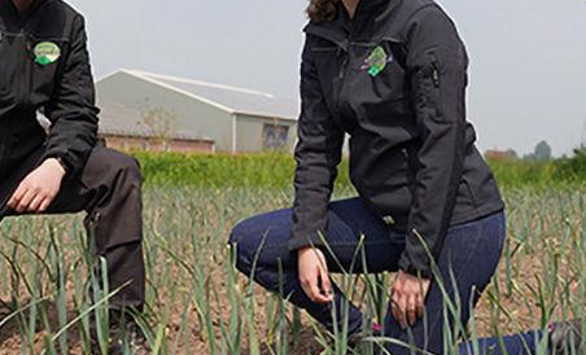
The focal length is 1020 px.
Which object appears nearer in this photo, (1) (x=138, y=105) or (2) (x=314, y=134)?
(2) (x=314, y=134)

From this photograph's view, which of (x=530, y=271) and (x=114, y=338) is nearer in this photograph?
(x=114, y=338)

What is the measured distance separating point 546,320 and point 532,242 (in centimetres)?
215

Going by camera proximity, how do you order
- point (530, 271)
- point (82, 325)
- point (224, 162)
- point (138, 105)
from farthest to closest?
point (138, 105) → point (224, 162) → point (530, 271) → point (82, 325)

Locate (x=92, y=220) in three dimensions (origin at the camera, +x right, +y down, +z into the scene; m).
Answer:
(-0.56, 0.12, 2.81)

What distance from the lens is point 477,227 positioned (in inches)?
96.2

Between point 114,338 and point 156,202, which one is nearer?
point 114,338

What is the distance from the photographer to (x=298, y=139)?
2.76 metres

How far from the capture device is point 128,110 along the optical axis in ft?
139

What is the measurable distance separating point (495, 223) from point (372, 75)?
18.3 inches

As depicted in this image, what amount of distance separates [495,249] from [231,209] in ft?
10.6

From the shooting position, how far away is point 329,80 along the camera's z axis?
8.65 ft

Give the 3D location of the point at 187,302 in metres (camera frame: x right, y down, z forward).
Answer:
(-0.23, 0.27, 2.22)

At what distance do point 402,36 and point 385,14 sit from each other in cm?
9

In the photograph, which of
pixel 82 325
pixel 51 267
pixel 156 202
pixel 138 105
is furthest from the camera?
pixel 138 105

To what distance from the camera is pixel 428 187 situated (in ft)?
7.68

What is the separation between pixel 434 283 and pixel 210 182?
9.32 meters

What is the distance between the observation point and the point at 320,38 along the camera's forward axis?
265 cm

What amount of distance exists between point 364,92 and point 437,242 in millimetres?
413

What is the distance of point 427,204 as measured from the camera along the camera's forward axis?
235 cm

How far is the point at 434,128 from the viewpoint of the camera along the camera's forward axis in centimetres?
234

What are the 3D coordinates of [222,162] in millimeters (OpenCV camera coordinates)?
(-895, -189, 12863)

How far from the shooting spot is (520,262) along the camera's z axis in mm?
3999
